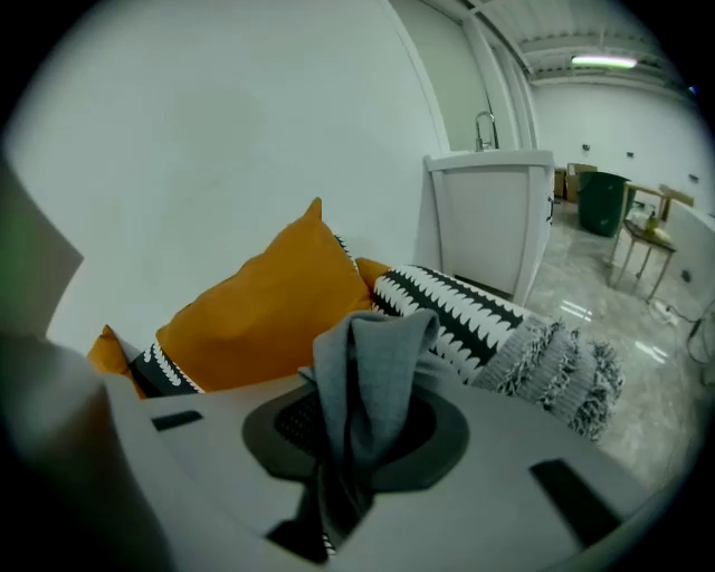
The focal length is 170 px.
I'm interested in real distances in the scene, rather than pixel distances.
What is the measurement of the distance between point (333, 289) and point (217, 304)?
0.729ft

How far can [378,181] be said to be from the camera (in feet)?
1.775

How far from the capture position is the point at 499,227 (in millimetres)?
485

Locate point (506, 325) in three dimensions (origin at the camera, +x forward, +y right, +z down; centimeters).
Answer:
(17.4, 19.2, 5.5)

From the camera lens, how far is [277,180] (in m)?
0.401

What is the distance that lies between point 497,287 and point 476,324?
1.845 ft

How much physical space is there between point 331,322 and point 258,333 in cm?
13.4

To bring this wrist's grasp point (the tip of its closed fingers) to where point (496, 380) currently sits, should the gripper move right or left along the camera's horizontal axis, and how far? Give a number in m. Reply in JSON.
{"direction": "right", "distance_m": 0.175}

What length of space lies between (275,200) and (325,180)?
0.536 feet

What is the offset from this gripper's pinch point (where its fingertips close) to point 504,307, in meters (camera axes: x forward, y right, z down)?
(0.090, 0.215, -0.018)

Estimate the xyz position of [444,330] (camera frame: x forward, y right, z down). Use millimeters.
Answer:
(235, 128, 71)

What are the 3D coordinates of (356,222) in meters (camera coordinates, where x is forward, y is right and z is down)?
(0.555, -0.009, -0.208)

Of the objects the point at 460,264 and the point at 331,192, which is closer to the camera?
the point at 331,192

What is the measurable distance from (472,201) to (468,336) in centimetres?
57.9

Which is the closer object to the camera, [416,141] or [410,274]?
[410,274]

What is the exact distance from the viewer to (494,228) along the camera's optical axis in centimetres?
50.6

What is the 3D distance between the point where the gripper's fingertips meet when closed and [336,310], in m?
0.223

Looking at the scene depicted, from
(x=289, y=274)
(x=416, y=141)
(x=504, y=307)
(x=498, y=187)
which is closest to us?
(x=504, y=307)

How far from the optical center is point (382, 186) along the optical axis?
1.820ft

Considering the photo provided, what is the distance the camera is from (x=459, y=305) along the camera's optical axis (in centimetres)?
24.0

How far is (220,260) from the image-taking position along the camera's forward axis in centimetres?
39.4

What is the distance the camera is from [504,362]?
155mm

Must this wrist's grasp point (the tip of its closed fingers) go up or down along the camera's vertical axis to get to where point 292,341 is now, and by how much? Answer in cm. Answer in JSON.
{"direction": "down", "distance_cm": 5.2}

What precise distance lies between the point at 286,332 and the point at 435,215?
749mm

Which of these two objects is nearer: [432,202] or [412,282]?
[412,282]

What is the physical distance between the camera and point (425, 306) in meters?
0.275

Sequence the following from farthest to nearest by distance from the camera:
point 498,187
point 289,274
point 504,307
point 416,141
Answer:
point 416,141 → point 498,187 → point 289,274 → point 504,307
